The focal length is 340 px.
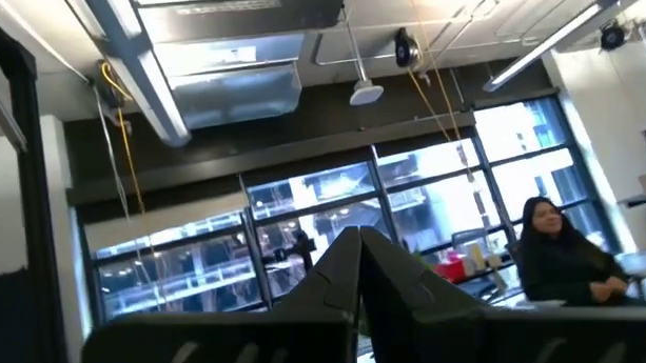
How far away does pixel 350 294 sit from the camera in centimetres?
6.4

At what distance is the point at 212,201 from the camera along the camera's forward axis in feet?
11.548

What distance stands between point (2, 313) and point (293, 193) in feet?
8.081

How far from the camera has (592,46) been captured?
176.92 inches

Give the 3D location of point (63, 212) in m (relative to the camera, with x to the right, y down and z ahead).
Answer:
(-2.319, 0.273, 3.074)

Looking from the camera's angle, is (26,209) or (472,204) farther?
(472,204)

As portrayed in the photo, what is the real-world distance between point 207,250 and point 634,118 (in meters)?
5.467

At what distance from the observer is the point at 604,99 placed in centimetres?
431.7

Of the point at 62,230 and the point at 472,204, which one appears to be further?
the point at 472,204

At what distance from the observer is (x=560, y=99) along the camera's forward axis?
4.478m

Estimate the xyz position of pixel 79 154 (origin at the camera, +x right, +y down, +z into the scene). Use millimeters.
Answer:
(-2319, -261, 3274)

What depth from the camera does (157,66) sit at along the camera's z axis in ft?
5.702

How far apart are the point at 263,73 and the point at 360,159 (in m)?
1.578

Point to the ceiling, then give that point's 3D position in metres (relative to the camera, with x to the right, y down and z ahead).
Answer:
[339,78], at (0.194, -1.174, 3.884)

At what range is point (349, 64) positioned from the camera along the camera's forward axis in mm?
3669

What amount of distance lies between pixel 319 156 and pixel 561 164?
3.283 metres

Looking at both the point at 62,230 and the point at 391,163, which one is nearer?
the point at 62,230

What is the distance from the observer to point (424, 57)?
393.9 cm
